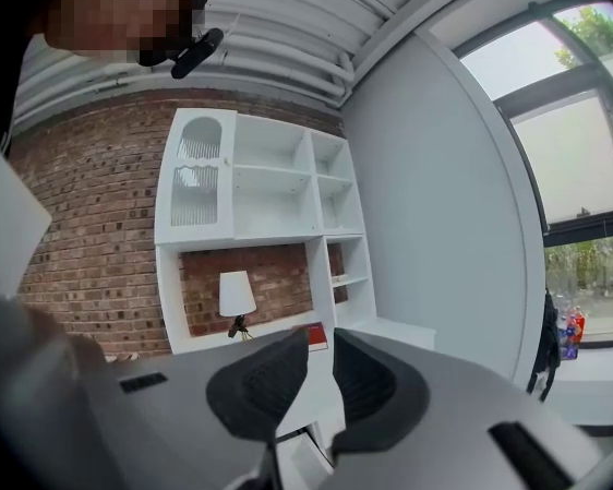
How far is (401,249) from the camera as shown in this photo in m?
1.001

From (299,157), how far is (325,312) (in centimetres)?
92.5

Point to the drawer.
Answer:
[298,456]

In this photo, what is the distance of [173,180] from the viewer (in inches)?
21.59

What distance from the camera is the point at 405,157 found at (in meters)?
0.918

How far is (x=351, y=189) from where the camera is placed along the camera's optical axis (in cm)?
98.9

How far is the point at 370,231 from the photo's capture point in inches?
49.01

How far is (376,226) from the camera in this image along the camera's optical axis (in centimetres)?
118.4

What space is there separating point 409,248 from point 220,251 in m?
1.150

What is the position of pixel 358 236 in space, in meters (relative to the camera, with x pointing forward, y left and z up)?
(0.930, -0.302, 0.052)

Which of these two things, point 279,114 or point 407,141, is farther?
point 279,114

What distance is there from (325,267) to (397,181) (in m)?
0.784

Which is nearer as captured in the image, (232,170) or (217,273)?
(232,170)

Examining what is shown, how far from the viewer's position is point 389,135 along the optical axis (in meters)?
0.996

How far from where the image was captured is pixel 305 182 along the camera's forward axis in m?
0.897

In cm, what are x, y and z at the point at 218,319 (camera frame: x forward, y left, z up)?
(82.2, 49.4, -40.7)

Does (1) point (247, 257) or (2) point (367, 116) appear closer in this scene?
(1) point (247, 257)

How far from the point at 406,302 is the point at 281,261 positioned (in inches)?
34.80
